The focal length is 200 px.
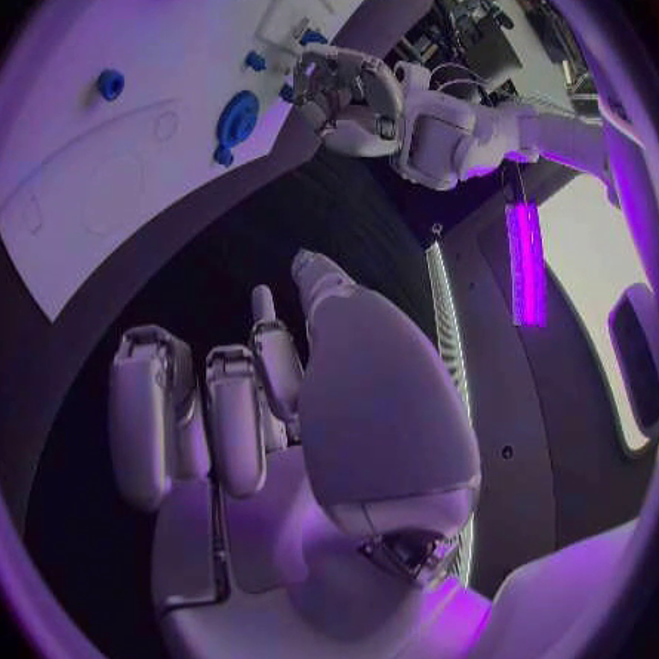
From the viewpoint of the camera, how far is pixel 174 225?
8.55 inches

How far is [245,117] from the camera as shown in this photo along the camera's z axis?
165 mm

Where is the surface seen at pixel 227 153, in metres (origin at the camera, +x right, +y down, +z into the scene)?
(-0.127, -0.178, 0.193)

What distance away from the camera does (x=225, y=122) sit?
0.505ft

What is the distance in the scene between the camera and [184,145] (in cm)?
13.4

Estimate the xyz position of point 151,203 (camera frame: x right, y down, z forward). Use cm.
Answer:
(-18.4, -10.6, 14.0)

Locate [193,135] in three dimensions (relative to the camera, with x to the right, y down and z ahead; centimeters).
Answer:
(-13.6, -15.8, 13.5)

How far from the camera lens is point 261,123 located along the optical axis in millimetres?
230

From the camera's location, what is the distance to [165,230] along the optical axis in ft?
0.664

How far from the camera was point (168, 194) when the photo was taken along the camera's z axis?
0.158 metres

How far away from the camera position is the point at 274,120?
0.834ft

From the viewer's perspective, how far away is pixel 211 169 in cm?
20.3
